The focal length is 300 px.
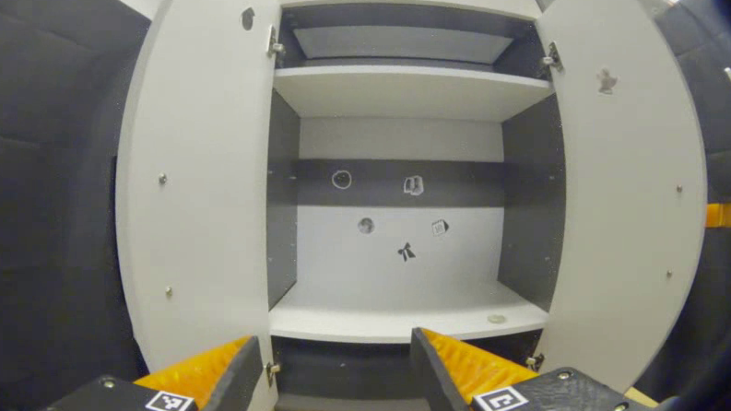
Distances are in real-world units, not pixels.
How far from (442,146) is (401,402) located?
63.2 centimetres

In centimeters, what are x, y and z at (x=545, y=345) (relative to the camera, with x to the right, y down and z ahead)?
(30.2, 25.9, 36.4)

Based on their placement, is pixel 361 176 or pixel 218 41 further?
pixel 361 176

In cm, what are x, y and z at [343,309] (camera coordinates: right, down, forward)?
(-3.7, 22.4, 52.8)

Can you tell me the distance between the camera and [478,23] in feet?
1.493

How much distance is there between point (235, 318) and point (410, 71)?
47.3 cm

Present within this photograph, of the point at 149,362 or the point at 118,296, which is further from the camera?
the point at 118,296

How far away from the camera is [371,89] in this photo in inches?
19.75

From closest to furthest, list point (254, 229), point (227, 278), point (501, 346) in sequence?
point (227, 278), point (254, 229), point (501, 346)

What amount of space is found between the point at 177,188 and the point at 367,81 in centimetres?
37.8

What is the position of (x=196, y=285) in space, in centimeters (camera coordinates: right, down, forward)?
(-15.0, 8.5, 22.7)

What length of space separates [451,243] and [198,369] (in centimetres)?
64.9

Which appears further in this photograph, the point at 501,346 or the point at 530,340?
the point at 501,346

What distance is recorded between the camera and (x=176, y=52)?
0.172 meters

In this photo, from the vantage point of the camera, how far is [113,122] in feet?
2.273

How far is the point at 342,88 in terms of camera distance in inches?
19.43

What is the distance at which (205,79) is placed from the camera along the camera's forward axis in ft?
0.736

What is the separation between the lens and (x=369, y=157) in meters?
0.681

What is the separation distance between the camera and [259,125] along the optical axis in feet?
1.205

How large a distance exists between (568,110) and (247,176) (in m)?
0.500

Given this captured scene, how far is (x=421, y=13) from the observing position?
442 mm

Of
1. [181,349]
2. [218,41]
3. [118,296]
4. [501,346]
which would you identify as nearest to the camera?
[181,349]
